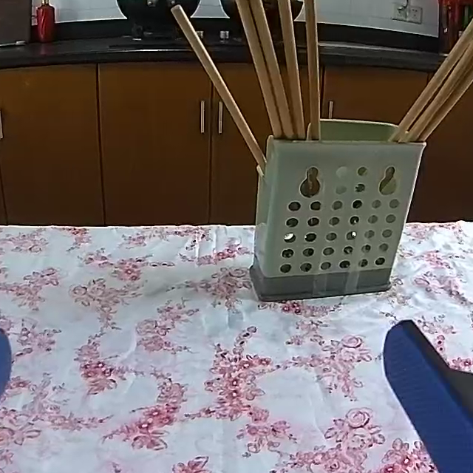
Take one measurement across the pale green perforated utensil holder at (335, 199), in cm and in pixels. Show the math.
Physical size ≈ 15.4 cm
Opposite edges: (329, 295), (345, 120)
Size in the image = √((345 − 329)² + (295 − 120)²) = 176 px
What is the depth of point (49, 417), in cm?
25.1
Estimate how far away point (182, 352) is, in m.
0.318
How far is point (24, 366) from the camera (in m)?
0.293
